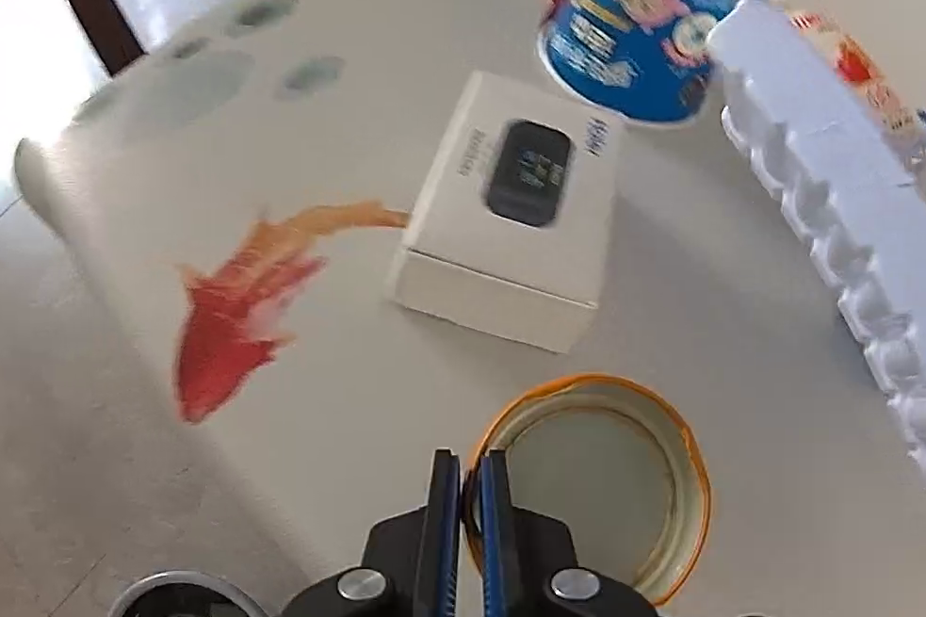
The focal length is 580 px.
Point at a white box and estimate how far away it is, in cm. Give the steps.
Position in the image: (515, 210)
Edges: (426, 181), (606, 241)
Size in pixels = sqrt((606 - 426)^2 + (241 - 181)^2) = 190 px
Real size: about 6.4 cm
Depth = focal length * real size / size in pixels = 580 * 6.4 / 190 = 19.5 cm
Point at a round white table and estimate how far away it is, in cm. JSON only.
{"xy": [110, 276], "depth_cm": 20.1}
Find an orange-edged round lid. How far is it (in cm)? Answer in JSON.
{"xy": [603, 479], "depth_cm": 14.0}
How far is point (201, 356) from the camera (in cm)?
19.3
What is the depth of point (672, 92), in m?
0.244
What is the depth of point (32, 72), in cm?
110.8
